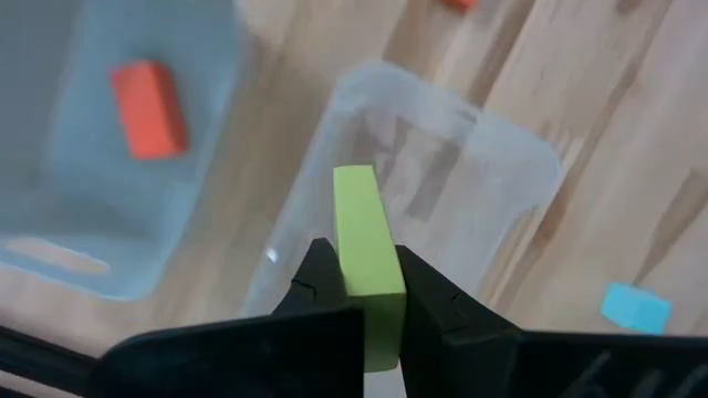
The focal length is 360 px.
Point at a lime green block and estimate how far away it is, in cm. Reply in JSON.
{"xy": [370, 264], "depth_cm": 8.4}
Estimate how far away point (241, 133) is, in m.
0.271
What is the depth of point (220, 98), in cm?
26.6
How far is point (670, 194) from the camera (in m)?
0.284
